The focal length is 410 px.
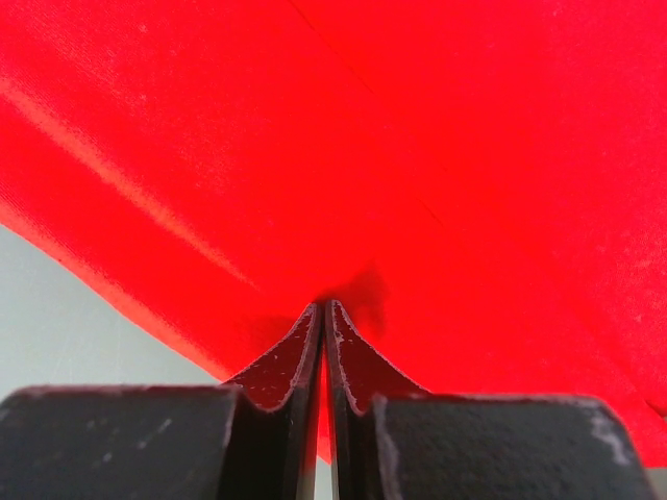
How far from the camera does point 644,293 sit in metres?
0.161

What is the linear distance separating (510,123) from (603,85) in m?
0.031

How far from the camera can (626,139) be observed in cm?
13.5

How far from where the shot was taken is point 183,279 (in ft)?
0.450

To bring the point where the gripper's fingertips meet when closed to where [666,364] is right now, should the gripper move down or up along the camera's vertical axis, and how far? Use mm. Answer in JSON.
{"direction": "down", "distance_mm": 28}

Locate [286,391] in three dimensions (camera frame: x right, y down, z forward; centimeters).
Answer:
(-0.9, 2.5, 7.3)

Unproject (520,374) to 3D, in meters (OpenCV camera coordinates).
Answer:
(0.077, 0.050, 0.167)

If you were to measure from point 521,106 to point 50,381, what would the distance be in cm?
19.3

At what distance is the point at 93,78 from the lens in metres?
0.114

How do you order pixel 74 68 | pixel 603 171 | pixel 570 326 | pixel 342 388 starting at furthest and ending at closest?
pixel 570 326
pixel 603 171
pixel 74 68
pixel 342 388

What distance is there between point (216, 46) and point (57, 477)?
4.36 inches

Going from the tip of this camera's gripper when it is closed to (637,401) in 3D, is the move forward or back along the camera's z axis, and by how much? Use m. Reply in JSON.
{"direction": "forward", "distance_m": 0.028}

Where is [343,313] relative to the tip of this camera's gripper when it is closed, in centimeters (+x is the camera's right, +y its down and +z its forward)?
(0.7, -0.1, -1.7)

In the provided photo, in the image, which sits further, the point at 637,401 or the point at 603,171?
the point at 637,401

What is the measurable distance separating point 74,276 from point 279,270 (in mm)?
70

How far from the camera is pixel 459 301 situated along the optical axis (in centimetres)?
15.0

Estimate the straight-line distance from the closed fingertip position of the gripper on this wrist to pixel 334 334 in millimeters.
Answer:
39

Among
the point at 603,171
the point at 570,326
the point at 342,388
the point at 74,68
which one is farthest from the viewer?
the point at 570,326

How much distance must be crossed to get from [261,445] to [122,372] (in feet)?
0.444

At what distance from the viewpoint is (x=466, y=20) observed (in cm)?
11.7

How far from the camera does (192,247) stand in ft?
0.441

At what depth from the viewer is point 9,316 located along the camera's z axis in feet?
0.463

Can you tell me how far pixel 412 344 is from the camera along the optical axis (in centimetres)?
15.6

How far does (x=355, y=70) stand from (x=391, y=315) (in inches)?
3.30

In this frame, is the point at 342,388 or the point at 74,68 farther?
the point at 74,68

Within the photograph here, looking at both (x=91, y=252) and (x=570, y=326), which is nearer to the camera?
(x=91, y=252)

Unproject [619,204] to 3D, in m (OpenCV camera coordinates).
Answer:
(0.102, -0.018, 0.144)
